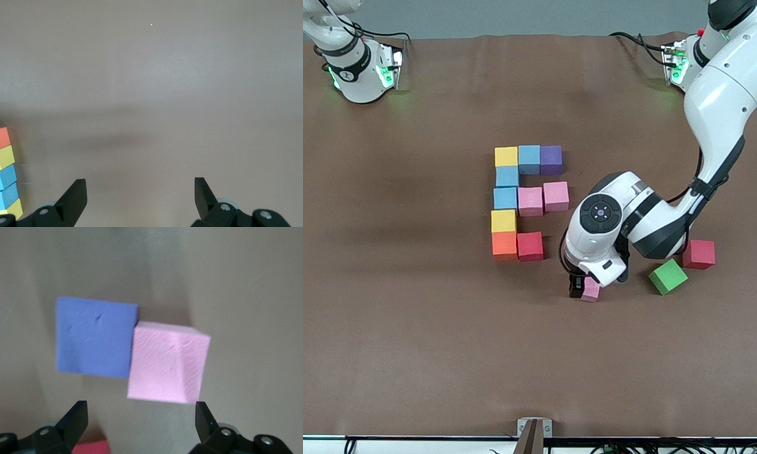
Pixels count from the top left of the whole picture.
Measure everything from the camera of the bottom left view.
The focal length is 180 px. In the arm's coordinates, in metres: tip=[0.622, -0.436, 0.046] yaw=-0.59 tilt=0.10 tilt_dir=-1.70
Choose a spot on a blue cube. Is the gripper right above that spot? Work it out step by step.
Blue cube: pixel (95, 336)
Spot straight below the gripper: (142, 386)
Error right in the picture ≈ -0.034 m
Error up in the picture ≈ 0.070 m
Picture right, in the arm's axes = (cos(yaw), sin(yaw)) = (cos(-0.59), sin(-0.59)) = (0.831, -0.556)
Picture up, in the arm's axes = (-sin(yaw), cos(yaw)) = (0.556, 0.831)
Move = error right × picture right + error up × picture up = -0.034 × (0.831, -0.556) + 0.070 × (0.556, 0.831) = (0.011, 0.077) m
New position = tip + move = (0.622, -0.436) + (0.011, 0.077) = (0.633, -0.359) m
Length of the move = √(0.011² + 0.077²) = 0.078 m
Lined up (within 0.02 m)? 0.078 ≥ 0.02, so no
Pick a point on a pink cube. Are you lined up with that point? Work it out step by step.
Pink cube: pixel (167, 363)
Spot straight below the gripper: (142, 386)
Error right in the picture ≈ 0.022 m
Error up in the picture ≈ 0.047 m
Picture right, in the arm's axes = (cos(yaw), sin(yaw)) = (cos(-0.59), sin(-0.59)) = (0.831, -0.556)
Picture up, in the arm's axes = (-sin(yaw), cos(yaw)) = (0.556, 0.831)
Move = error right × picture right + error up × picture up = 0.022 × (0.831, -0.556) + 0.047 × (0.556, 0.831) = (0.044, 0.027) m
New position = tip + move = (0.622, -0.436) + (0.044, 0.027) = (0.666, -0.409) m
Length of the move = √(0.044² + 0.027²) = 0.052 m
Lined up (within 0.02 m)? 0.052 ≥ 0.02, so no
